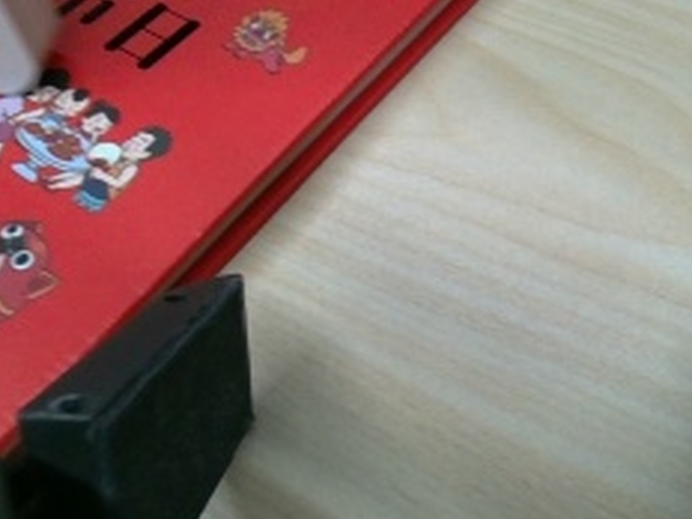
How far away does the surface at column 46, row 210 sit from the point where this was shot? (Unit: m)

About 0.115 m.

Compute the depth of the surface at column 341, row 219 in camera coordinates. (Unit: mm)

About 120 mm.

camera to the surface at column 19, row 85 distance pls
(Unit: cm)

About 12.7 cm.

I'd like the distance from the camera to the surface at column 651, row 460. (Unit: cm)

About 9.1 cm.

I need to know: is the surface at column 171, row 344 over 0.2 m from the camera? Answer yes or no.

No.

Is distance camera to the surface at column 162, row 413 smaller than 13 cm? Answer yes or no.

Yes.

